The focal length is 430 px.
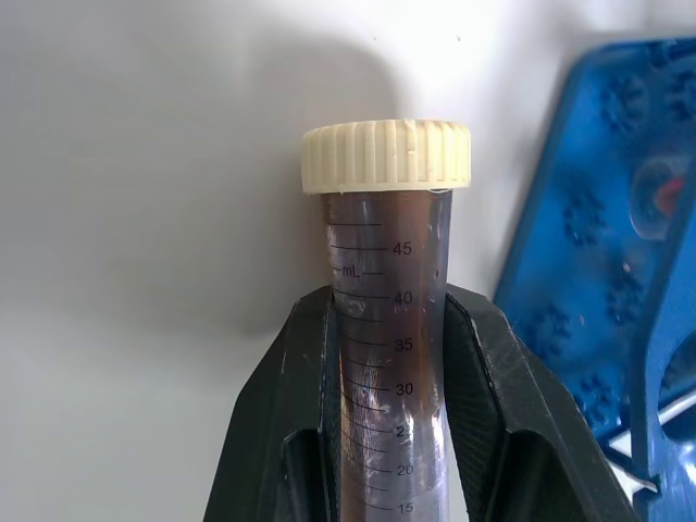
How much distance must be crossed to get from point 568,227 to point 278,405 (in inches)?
4.22

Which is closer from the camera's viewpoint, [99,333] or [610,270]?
[99,333]

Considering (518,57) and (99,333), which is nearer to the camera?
(99,333)

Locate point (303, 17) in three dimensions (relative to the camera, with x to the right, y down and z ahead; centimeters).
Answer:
(-1.0, -5.4, 9.3)

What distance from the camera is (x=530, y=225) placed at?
0.13 meters

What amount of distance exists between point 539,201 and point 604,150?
24 millimetres

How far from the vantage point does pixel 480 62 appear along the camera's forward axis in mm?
114

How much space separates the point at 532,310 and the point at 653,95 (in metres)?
0.07

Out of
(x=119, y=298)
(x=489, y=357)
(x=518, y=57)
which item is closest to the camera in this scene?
(x=489, y=357)

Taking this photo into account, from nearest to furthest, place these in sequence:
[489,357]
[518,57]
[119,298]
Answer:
[489,357], [119,298], [518,57]

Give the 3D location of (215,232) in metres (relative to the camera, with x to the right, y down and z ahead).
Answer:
(-0.029, -0.007, 0.095)

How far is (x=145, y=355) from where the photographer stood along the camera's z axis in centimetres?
9.5

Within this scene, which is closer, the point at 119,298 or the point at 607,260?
the point at 119,298

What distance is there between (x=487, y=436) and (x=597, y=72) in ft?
0.37

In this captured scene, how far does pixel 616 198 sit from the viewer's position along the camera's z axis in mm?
128

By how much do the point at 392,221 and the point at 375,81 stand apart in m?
0.04

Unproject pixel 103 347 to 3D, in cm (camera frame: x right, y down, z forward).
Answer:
(-5.3, 1.8, 9.2)

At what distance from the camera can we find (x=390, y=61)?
102mm

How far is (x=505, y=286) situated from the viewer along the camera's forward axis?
13.6cm

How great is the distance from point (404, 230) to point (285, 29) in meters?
0.05

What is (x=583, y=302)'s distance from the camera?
5.17 inches

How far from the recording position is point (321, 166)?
0.08 metres

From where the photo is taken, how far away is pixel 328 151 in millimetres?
77
